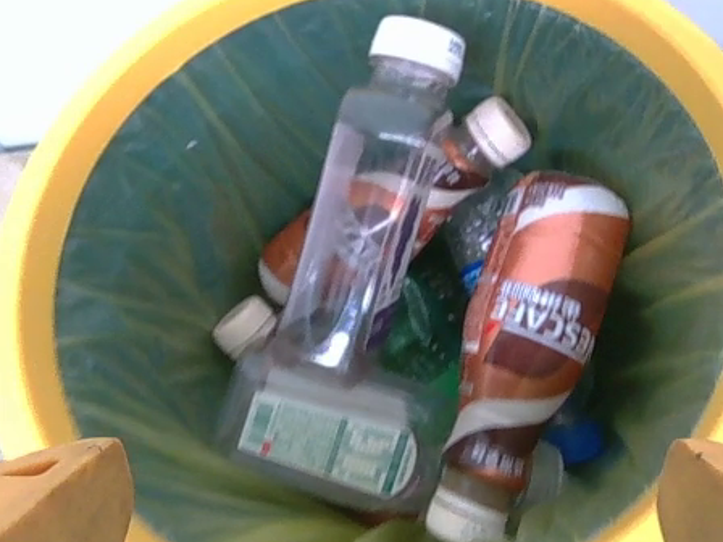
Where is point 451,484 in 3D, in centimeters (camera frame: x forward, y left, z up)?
(26.5, -3.7, -8.8)

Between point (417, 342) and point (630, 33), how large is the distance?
0.180m

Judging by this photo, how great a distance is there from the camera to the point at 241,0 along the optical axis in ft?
0.902

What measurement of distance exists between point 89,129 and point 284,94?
96mm

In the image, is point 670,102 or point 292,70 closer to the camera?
point 670,102

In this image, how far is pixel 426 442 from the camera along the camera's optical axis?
0.946 feet

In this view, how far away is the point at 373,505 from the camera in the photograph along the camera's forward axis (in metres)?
0.284

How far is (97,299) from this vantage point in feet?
0.860

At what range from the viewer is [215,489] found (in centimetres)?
25.5

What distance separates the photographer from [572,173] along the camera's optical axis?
0.310 m

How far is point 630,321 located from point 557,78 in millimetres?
119

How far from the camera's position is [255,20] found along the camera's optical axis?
28.3 centimetres

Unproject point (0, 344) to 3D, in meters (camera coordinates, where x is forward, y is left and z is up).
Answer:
(0.222, 0.123, -0.025)

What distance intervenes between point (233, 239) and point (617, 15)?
0.717 ft

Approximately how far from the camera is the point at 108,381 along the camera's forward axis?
24.9cm

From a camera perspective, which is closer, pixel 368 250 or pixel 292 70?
pixel 368 250

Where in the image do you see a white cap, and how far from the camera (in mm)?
[418,45], 257 mm

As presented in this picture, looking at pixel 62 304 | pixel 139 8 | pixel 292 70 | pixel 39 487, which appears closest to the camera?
pixel 39 487
